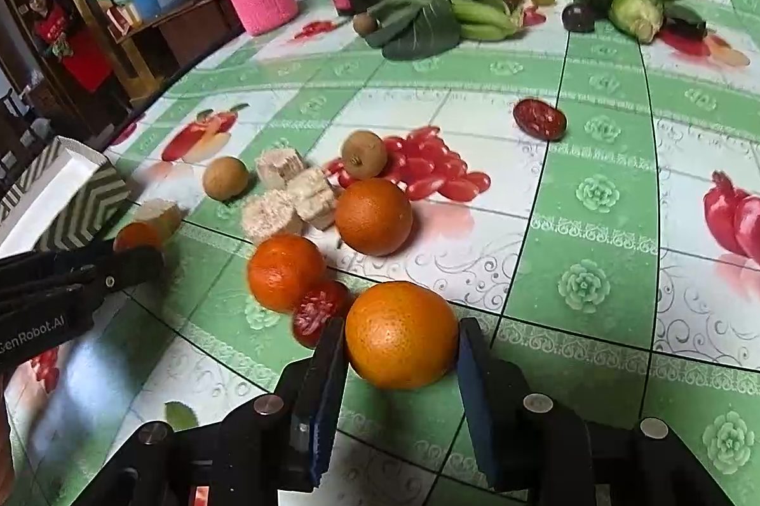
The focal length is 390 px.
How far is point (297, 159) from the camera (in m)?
0.208
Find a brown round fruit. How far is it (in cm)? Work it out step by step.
Pixel: (364, 153)
Edge pixels: (341, 158), (385, 150)
Span in the image = √((385 − 341)² + (158 − 150)²) = 45 px
True span ≈ 2.2 cm
Depth = focal length × true span / span in the image = 390 × 2.2 / 45 = 19.1 cm
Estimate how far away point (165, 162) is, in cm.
28.7
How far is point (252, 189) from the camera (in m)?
0.225
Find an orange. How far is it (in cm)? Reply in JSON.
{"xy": [399, 328], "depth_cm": 10.5}
